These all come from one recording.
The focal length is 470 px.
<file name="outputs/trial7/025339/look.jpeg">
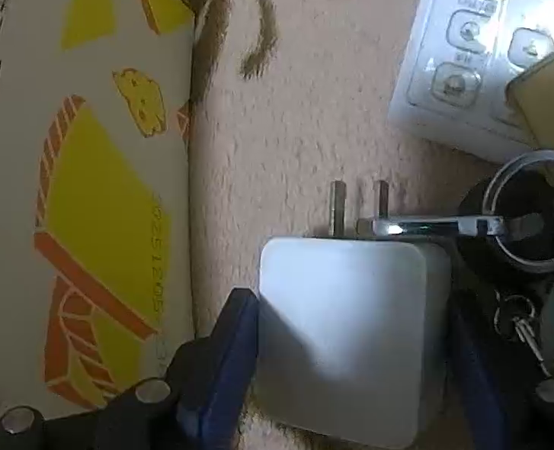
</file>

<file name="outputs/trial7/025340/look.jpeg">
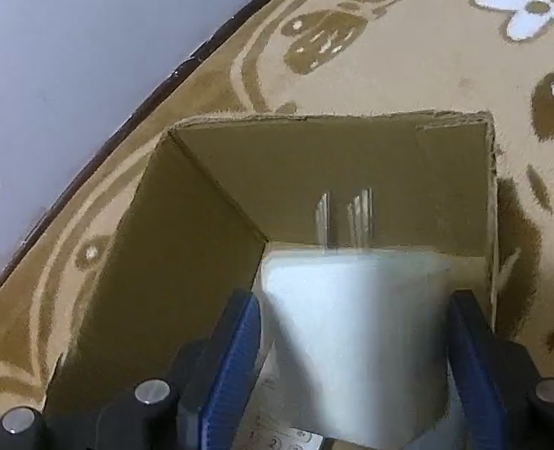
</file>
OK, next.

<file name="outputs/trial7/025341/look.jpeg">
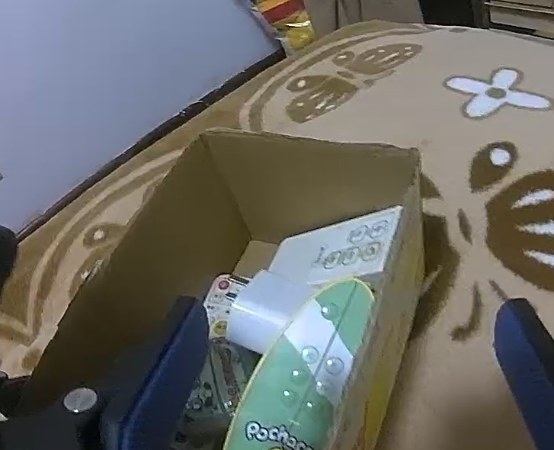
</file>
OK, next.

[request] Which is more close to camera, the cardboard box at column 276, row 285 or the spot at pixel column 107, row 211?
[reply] cardboard box at column 276, row 285
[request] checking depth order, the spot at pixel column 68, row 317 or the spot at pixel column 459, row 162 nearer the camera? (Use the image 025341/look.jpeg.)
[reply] spot at pixel column 68, row 317
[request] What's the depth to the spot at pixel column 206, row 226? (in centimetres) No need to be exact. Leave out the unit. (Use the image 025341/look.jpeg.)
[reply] 31
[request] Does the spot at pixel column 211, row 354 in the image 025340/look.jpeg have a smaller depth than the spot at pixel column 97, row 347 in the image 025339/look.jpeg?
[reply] yep
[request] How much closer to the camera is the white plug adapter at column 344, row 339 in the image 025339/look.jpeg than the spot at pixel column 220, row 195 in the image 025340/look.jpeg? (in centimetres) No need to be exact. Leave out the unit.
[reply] 14
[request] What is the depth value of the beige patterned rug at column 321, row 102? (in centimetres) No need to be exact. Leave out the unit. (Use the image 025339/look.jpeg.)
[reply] 15
